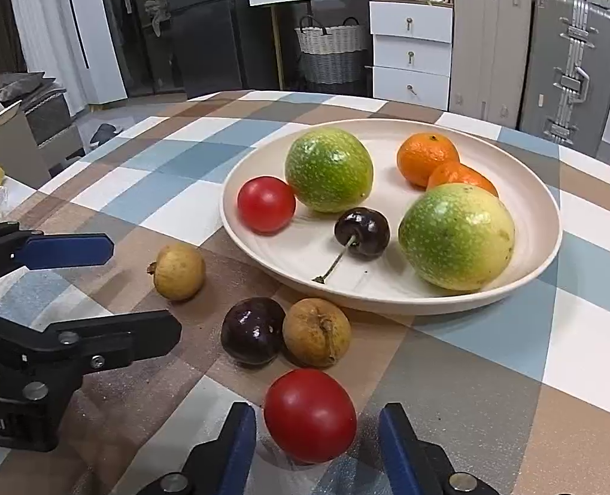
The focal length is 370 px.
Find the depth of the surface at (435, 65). approx. 133 cm
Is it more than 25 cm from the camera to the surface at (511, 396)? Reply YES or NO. NO
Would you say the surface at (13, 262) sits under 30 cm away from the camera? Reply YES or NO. YES
